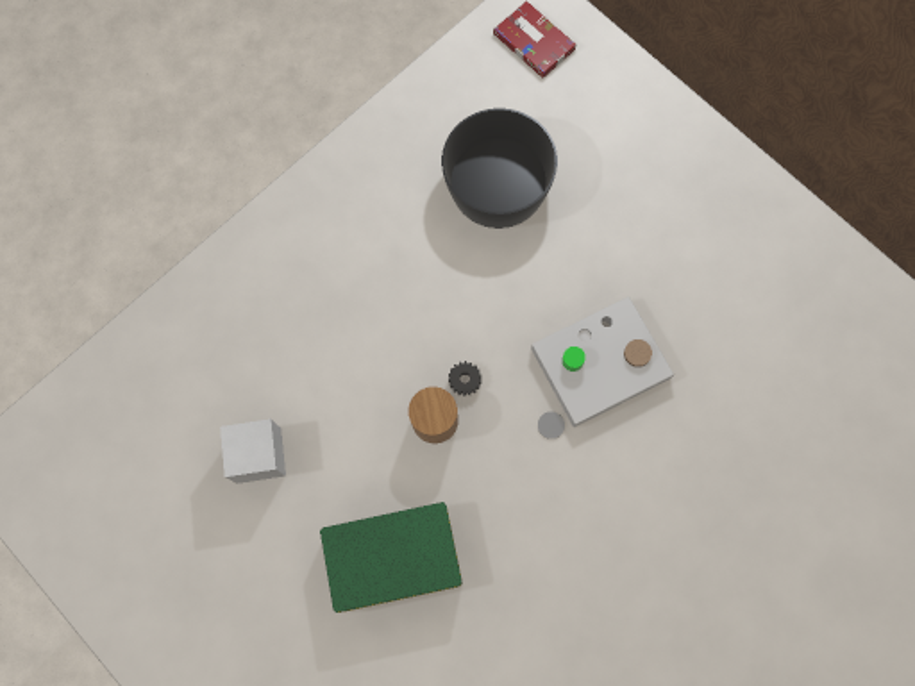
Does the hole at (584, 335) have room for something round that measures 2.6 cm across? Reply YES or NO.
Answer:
NO
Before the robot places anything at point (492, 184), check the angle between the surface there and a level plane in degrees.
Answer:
0
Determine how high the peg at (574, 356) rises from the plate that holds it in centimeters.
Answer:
1.6
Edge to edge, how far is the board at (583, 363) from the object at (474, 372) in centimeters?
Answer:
5.4
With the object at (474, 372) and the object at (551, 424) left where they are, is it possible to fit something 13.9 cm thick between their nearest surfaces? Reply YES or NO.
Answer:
NO
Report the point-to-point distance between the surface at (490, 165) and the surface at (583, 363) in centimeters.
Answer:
23.0
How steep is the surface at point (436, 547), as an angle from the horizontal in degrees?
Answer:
0
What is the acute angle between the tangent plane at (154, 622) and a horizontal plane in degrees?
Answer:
0
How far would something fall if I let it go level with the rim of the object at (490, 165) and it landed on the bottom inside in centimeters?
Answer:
4.6
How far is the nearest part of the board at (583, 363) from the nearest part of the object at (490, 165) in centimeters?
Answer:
11.5
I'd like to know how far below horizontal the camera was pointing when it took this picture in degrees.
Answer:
75
